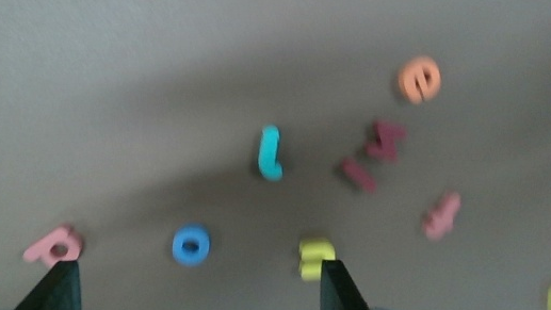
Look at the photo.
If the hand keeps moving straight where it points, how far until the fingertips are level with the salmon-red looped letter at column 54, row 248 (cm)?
10.2 centimeters
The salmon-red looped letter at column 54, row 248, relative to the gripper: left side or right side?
left
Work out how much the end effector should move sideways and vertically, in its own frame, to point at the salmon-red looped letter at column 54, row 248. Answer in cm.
left 10.3 centimeters; down 3.6 centimeters
